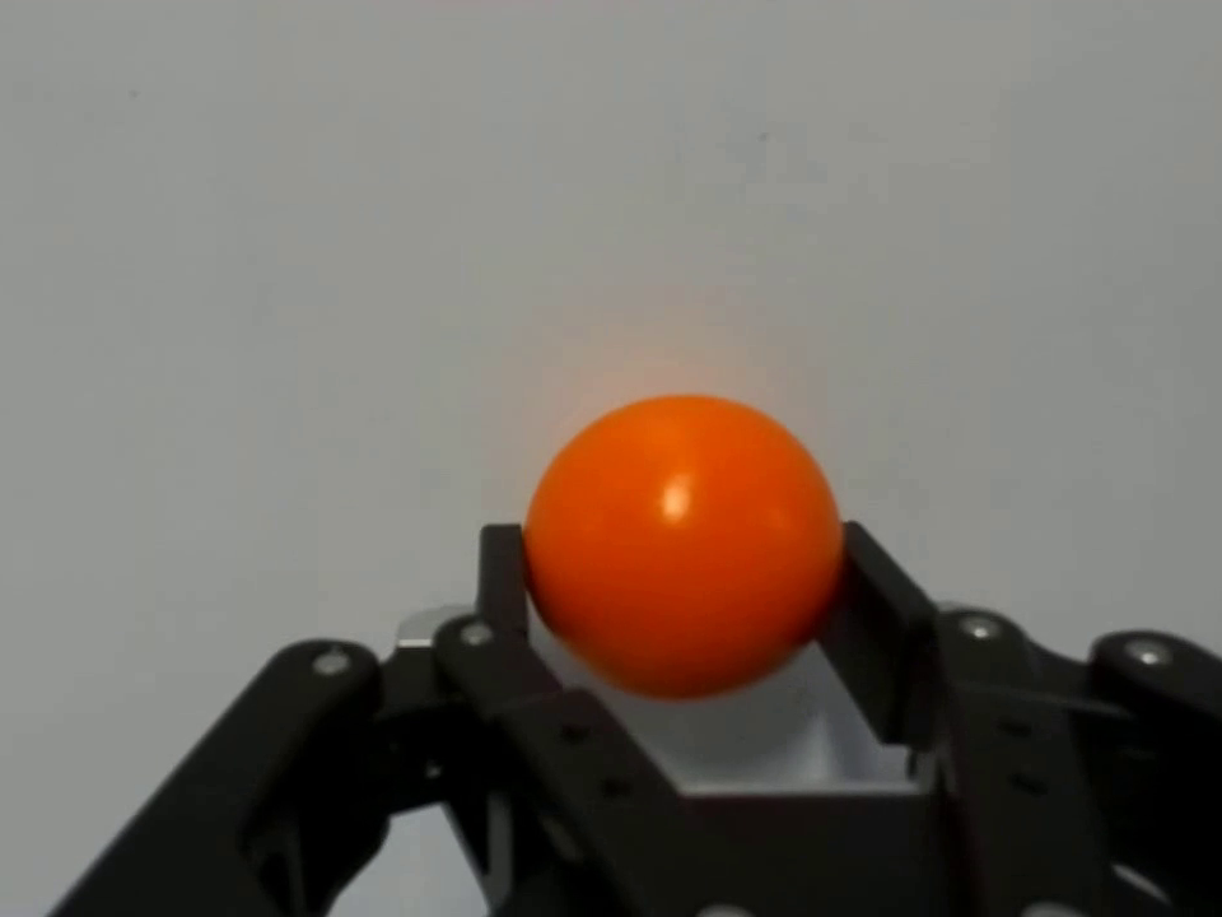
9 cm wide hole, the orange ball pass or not yes
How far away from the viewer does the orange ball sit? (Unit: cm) 13.3 cm
